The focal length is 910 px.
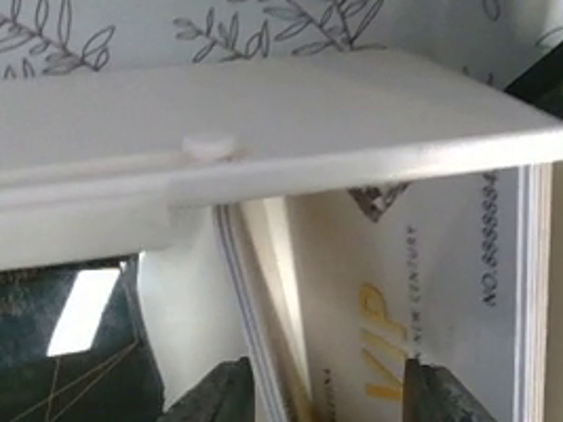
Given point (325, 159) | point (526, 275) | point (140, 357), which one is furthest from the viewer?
point (140, 357)

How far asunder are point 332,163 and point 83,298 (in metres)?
0.074

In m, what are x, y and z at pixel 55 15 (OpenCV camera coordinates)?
(-0.036, -0.031, 0.150)

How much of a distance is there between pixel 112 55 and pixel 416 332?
0.070 meters

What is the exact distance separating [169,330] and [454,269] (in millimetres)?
61

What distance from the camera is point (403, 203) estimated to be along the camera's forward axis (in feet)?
0.490

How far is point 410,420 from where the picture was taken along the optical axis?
0.128 metres

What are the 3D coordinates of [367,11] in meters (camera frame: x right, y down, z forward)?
(0.016, -0.035, 0.162)

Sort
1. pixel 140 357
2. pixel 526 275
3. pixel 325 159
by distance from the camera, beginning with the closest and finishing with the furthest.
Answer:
pixel 325 159 < pixel 526 275 < pixel 140 357

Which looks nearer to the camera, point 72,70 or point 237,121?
point 237,121

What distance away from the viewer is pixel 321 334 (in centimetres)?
18.3

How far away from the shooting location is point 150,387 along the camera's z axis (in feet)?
0.582

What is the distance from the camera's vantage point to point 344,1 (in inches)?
6.33

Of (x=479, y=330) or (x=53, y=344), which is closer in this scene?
(x=479, y=330)

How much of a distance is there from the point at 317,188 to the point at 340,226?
0.199 ft

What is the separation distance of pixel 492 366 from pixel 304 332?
55 mm

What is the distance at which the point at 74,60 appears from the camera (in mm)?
154

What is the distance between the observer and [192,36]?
0.157 metres

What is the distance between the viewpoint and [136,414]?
0.587 feet

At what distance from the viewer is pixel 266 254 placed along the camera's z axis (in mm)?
182

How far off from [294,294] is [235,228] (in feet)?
0.076

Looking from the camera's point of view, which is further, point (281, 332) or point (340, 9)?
point (281, 332)

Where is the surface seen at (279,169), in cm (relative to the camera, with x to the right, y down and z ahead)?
(0.0, -0.5, 10.5)
